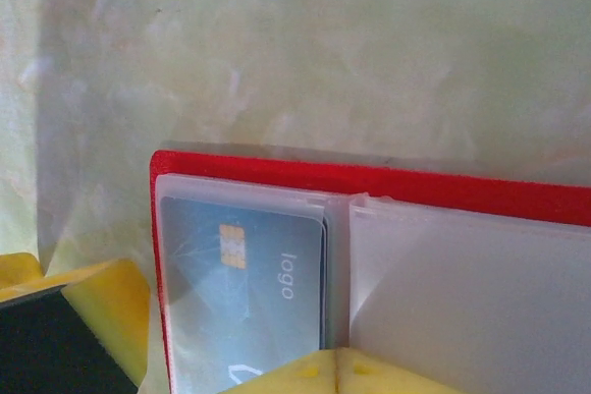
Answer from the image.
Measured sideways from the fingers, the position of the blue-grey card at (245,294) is 0.02 meters to the left.
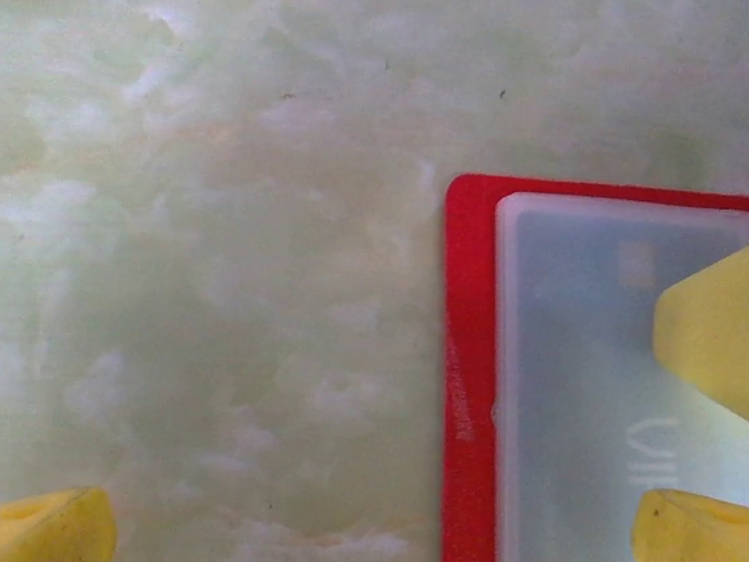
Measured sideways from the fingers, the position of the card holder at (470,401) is 0.02 meters to the right.
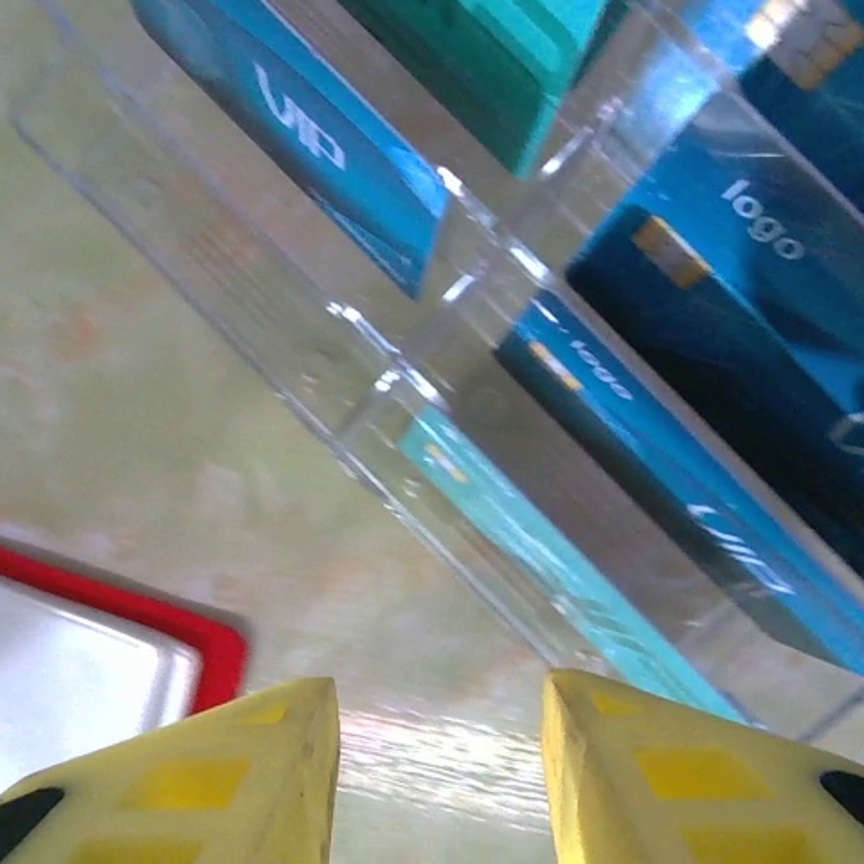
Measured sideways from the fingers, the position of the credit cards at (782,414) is 0.05 meters to the right.
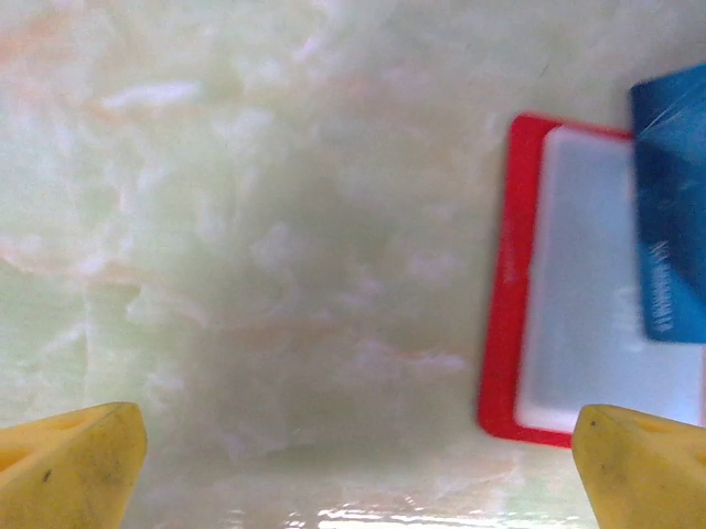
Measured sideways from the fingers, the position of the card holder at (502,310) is 0.05 meters to the right.
